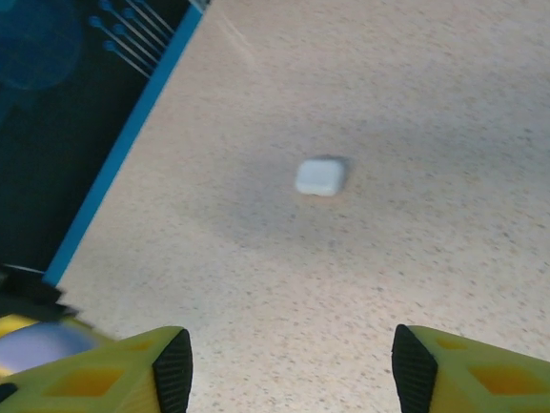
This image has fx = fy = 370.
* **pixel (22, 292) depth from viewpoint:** 18 cm
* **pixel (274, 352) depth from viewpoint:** 40 cm
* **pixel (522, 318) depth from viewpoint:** 30 cm
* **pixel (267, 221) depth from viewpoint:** 47 cm
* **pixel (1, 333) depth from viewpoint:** 15 cm
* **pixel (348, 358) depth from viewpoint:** 36 cm
